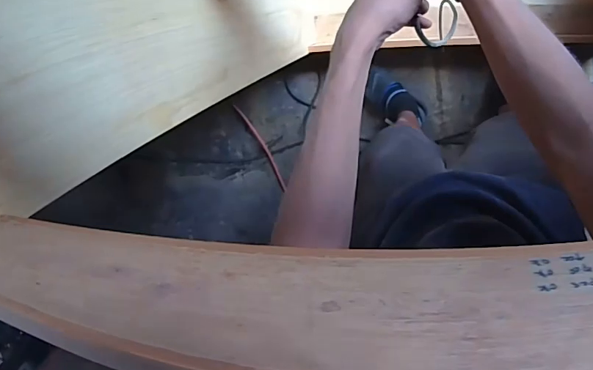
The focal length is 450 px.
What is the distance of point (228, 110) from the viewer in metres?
1.590

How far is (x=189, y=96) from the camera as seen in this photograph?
69.6 cm

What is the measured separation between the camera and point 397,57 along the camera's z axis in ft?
4.202

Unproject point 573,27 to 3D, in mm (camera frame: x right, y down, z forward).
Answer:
(786, -440, 1055)

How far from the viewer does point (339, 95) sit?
40.3cm

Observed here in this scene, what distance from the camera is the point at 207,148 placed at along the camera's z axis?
1647mm

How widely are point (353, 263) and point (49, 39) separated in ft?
1.274

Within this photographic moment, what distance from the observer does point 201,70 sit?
0.720 meters

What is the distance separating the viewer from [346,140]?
0.415m

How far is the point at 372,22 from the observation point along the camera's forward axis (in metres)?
0.398

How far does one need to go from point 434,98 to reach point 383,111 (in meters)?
0.166

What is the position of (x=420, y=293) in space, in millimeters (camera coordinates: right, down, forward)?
(59, 54, 212)

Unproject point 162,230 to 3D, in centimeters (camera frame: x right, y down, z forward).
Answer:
(-62.1, 22.0, 201.1)

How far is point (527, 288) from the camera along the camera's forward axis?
0.642 ft
